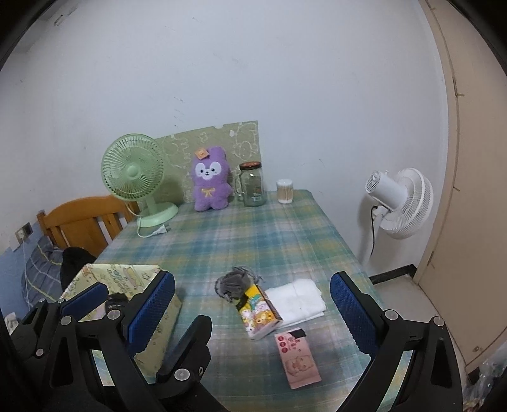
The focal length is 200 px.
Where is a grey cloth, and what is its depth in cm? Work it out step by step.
Location: (231, 285)
Edges: (228, 272), (244, 292)
Size in the image = √((244 − 228)² + (292 − 272)²) = 26 px
Physical size ≈ 4.2 cm
Distance from the camera = focal length × physical size / size in the image = 200 × 4.2 / 26 = 32.3 cm
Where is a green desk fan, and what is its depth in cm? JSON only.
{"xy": [132, 162], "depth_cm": 48.3}
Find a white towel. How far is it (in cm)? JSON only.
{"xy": [298, 301], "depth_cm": 27.4}
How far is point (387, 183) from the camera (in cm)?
55.2
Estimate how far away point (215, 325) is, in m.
0.276
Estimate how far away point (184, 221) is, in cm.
61.8
